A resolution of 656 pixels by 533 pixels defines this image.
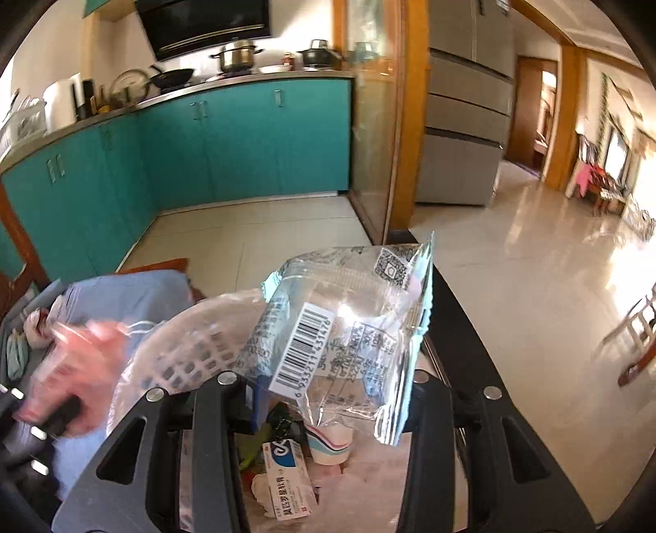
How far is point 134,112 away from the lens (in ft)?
3.113

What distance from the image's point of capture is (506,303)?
87.5cm

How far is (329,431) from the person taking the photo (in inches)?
10.48

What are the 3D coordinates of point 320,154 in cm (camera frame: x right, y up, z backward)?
(-2.7, 65.6, -138.5)

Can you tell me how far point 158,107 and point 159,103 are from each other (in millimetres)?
24

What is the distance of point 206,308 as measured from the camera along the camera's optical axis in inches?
9.00

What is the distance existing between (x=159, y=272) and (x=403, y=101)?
33.26 inches

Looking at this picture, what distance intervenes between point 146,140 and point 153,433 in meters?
1.677

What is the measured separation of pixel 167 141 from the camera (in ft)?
3.757

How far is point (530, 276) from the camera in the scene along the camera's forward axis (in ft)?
3.305

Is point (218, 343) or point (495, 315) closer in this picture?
point (218, 343)

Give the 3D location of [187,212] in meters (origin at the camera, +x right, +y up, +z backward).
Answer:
(-0.908, 0.358, -1.470)

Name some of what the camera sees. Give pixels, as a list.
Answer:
- clear wrapper [349,328]

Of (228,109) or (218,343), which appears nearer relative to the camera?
(218,343)

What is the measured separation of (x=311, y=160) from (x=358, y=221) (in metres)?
0.467

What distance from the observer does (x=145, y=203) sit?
1.238m

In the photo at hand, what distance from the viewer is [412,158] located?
1.010 m

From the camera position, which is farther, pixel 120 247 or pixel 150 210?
pixel 150 210
